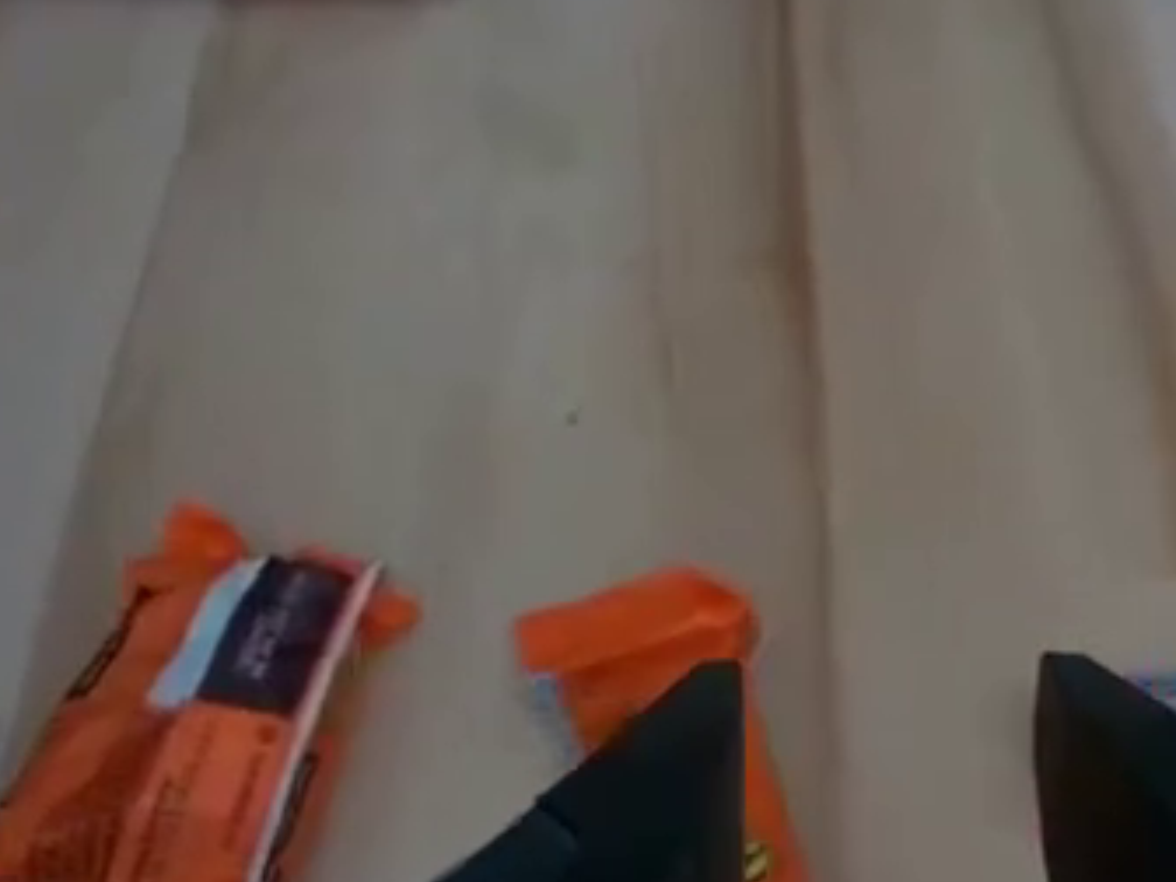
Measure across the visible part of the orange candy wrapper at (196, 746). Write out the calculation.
True size ≈ 4.3 cm
Edges: (71, 690), (323, 803)
Apparent size = √((323 - 71)² + (803 - 690)²) = 276 px
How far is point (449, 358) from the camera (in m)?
0.227
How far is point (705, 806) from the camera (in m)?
0.079
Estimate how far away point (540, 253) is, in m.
0.242
